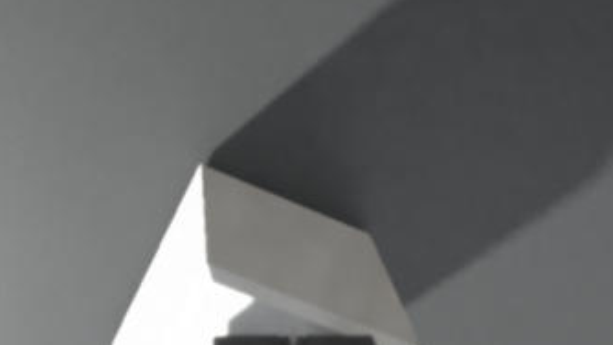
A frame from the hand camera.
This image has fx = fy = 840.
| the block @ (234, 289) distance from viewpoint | 4.1 inches |
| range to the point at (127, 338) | 5.3 inches |
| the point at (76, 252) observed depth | 5.5 inches |
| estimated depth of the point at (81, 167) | 5.2 inches |
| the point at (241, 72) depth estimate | 5.2 inches |
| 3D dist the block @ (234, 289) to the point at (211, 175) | 1.3 inches |
